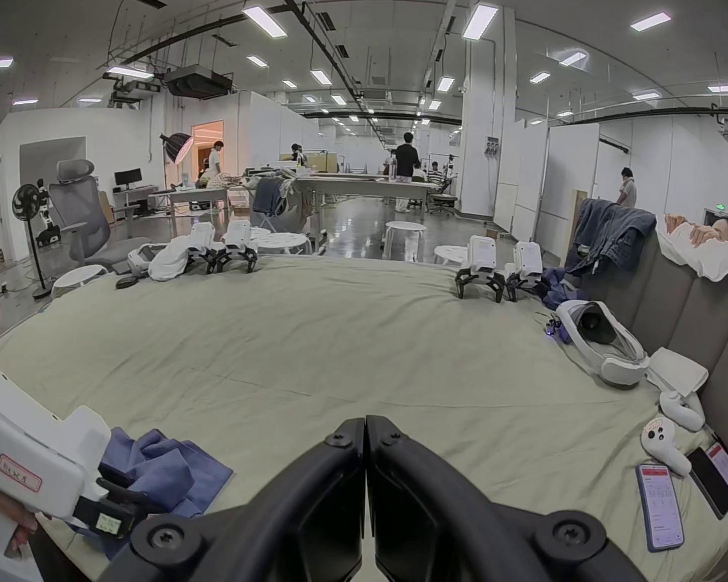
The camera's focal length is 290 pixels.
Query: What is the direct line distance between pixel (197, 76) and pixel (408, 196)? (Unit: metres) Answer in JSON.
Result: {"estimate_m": 6.24}
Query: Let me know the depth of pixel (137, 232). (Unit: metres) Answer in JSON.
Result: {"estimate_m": 4.34}
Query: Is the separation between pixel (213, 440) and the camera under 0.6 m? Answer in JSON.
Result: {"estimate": true}
